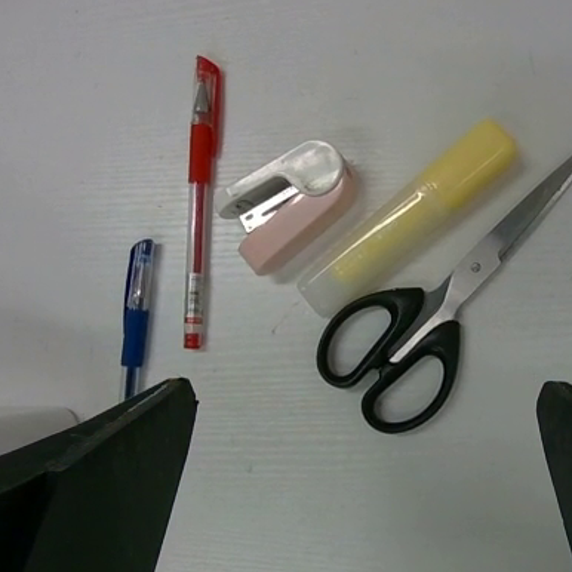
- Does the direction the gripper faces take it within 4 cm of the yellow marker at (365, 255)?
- no
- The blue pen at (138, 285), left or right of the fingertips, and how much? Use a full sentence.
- The sideways correction needed to align the end effector with the blue pen at (138, 285) is 11.4 cm left.
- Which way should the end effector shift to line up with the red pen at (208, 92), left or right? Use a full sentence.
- The side of the gripper that the red pen at (208, 92) is on is the left.
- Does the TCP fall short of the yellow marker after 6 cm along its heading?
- yes
